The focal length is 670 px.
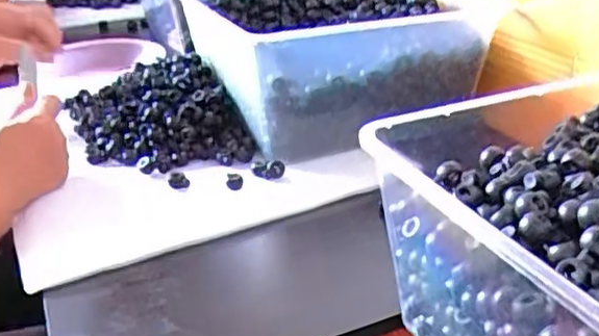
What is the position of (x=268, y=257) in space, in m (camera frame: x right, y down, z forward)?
(-0.027, 0.077, 0.584)

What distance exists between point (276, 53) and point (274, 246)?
0.18m

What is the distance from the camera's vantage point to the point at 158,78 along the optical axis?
2.594ft

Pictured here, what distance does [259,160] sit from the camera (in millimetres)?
684

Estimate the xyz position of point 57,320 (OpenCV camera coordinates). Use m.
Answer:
(-0.179, 0.113, 0.509)

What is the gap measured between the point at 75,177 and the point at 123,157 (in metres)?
0.06

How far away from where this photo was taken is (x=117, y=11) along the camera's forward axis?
1.40 m

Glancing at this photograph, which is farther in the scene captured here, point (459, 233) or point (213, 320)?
point (213, 320)

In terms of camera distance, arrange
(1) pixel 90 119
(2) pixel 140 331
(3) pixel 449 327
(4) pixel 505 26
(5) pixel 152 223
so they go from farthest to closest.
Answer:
(1) pixel 90 119 > (4) pixel 505 26 > (5) pixel 152 223 > (2) pixel 140 331 > (3) pixel 449 327

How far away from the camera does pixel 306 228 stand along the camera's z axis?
0.62 meters

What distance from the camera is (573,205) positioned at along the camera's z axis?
36.2cm

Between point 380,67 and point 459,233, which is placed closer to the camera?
point 459,233

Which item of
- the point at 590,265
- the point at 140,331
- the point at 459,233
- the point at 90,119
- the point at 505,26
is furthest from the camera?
the point at 90,119

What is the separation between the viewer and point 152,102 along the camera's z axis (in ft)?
2.49

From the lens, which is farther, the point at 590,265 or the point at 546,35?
the point at 546,35

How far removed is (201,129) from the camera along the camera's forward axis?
72.9cm

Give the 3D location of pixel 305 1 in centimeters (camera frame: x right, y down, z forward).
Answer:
(0.8, -21.6, 87.1)

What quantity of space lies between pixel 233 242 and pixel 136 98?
275 millimetres

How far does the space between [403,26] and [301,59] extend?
4.60 inches

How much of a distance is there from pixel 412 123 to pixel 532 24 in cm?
36.9

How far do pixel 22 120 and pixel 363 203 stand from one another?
35.3cm

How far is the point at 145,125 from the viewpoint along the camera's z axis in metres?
0.74

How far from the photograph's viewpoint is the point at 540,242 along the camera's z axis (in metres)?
0.35
